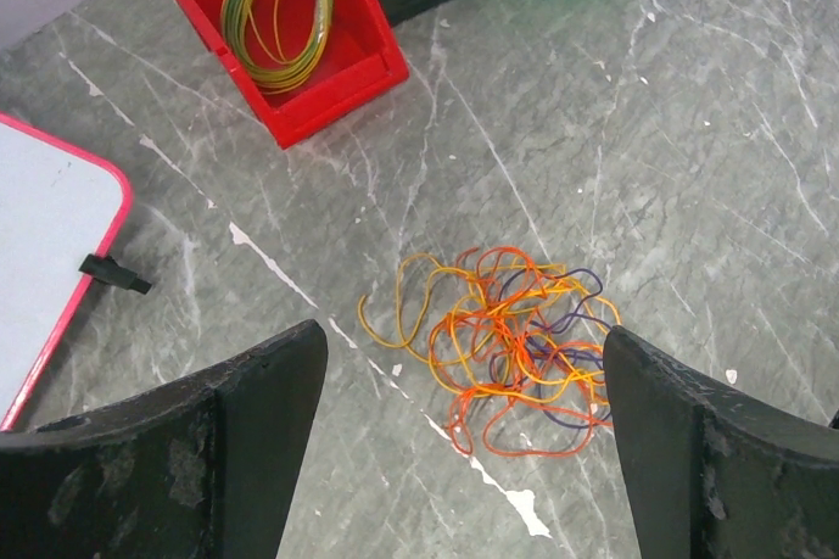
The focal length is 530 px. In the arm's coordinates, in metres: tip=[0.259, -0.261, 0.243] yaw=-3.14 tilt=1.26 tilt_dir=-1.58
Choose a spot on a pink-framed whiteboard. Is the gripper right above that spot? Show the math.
Pink-framed whiteboard: pixel (50, 194)
Spot straight below the gripper: (463, 416)
Gap right in the image ≈ -0.271 m
Gap up in the image ≈ 0.126 m
Image right, in the arm's axes = (cos(yaw), sin(yaw)) = (cos(-3.14), sin(-3.14)) = (-1.000, -0.002)
Image up, in the arm's axes = (-sin(yaw), cos(yaw)) = (0.002, -1.000)
Move = gap right × image right + gap up × image up = -0.271 × (-1.000, -0.002) + 0.126 × (0.002, -1.000) = (0.271, -0.125) m
New position = tip + move = (0.259, -0.261) + (0.271, -0.125) = (0.530, -0.386) m
Length of the move = √(0.271² + (-0.125)²) = 0.298 m
Lined up (within 0.02 m)? 0.298 ≥ 0.02, so no
